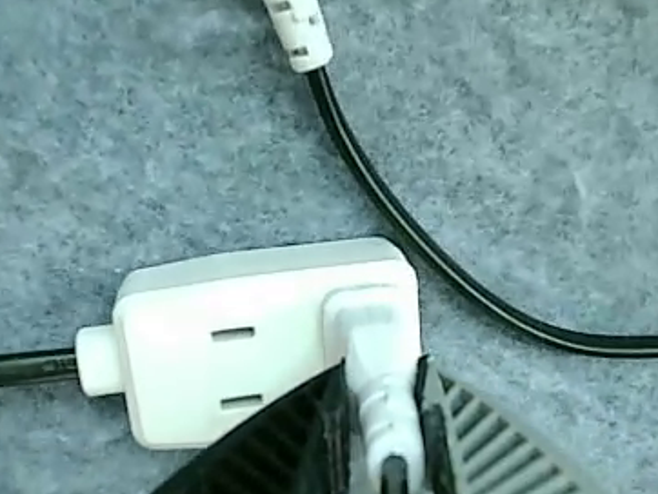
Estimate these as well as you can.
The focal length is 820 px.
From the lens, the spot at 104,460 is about 5.5 in away.
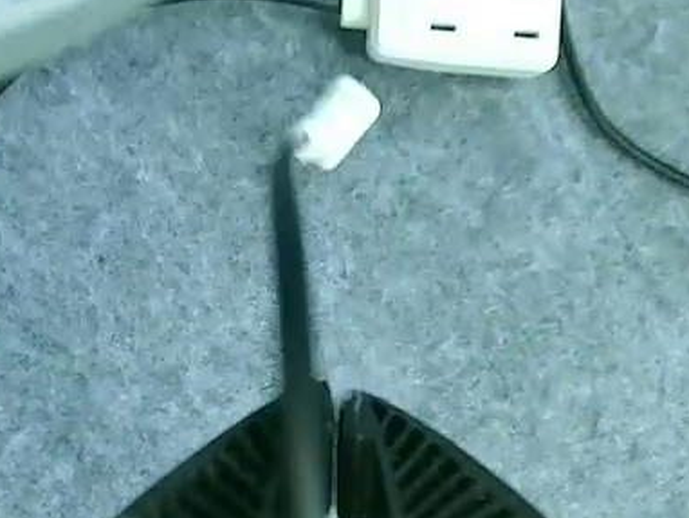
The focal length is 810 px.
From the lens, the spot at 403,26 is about 8.1 in away.
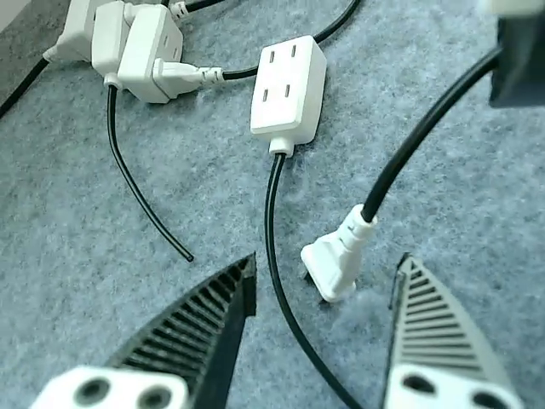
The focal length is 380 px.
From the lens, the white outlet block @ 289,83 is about 7.0 in away.
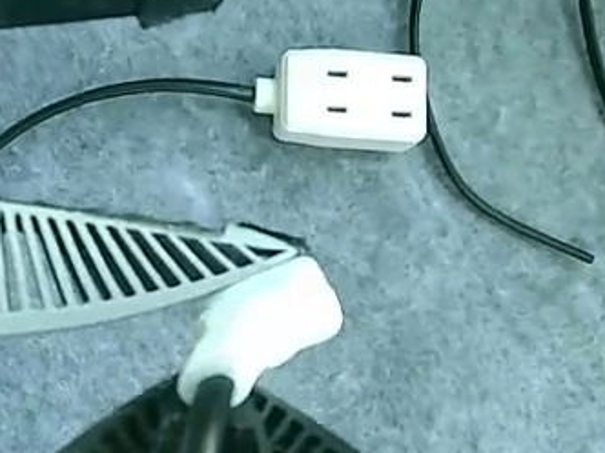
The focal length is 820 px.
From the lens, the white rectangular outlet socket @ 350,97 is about 10.6 in away.
